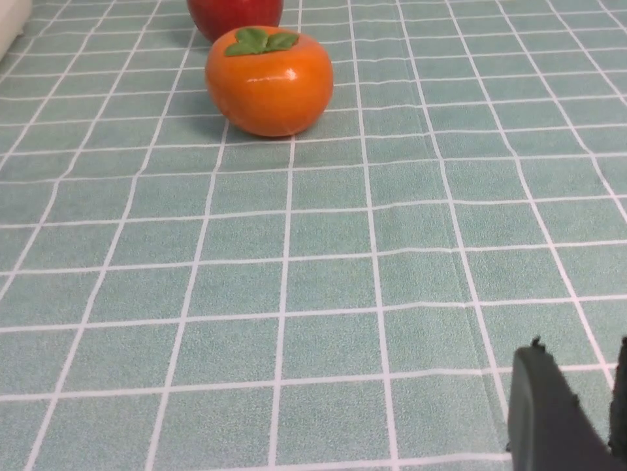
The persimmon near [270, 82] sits 16 inches from the camera.
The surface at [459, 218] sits 14 inches from the camera.
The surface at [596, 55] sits 20 inches from the camera.
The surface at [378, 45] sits 22 inches from the camera.
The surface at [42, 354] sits 12 inches from the camera.
